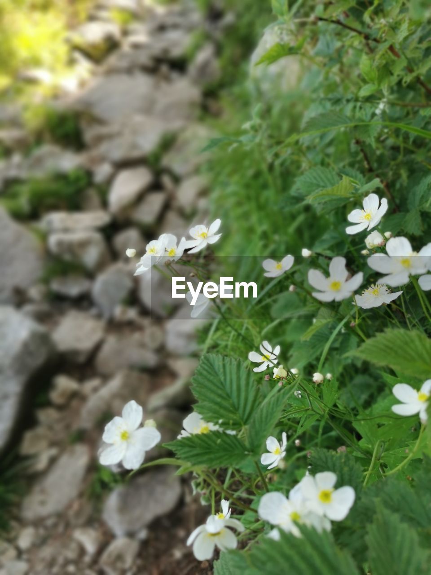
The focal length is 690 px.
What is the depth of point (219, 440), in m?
0.272
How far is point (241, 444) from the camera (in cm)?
26.9
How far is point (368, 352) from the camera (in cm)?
27.1
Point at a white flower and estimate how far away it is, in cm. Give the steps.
Position in the image: (289, 513)
Endpoints: (259, 503), (330, 525)
Size in the image = √((330 - 259)² + (525 - 503)²) = 74 px
True size ≈ 2.7 cm
Distance from the camera = focal length · true size / size in the image = 690 · 2.7 / 74 = 25.2 cm
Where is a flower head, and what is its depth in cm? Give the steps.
Position in the image: (128, 438)
Endpoints: (114, 464), (141, 408)
Size in the image = √((141 - 114)² + (464 - 408)²) = 62 px
True size ≈ 2.6 cm
Distance from the camera = focal length · true size / size in the image = 690 · 2.6 / 62 = 28.9 cm
